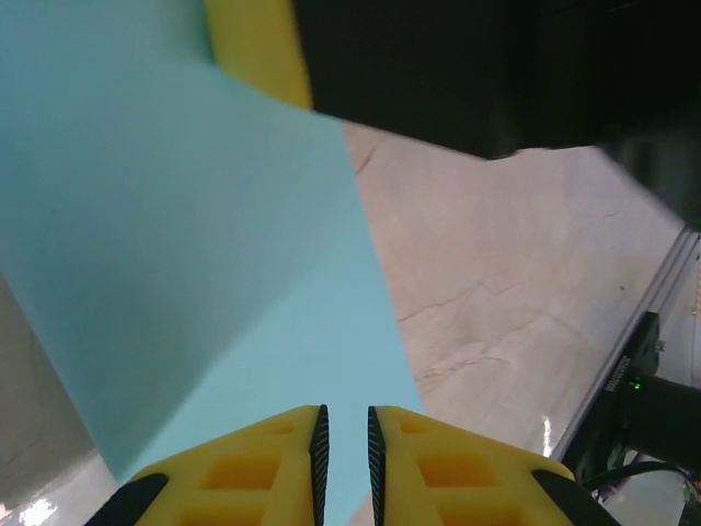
Operator: Compare the depth of the point at [298, 249] and the point at [402, 430]; which is closer to the camera?
Robot: point at [402, 430]
Operator: Need depth of the point at [308, 169] from the camera. Use m. Number only.
Robot: 0.121
Operator: Tell me which of the point at [592, 102] and the point at [70, 198] is more distant from the lens.
Robot: point at [70, 198]
Operator: Estimate the distance from the camera to the point at [20, 479]. Use m. Number only.
Robot: 0.084
Operator: How far is the point at [179, 41] from me, looking through this camera? Use m. Number only.
Robot: 0.093
Operator: I'd like to know the distance between the point at [298, 249] and the point at [70, 198]. Use m. Number only.
Robot: 0.057
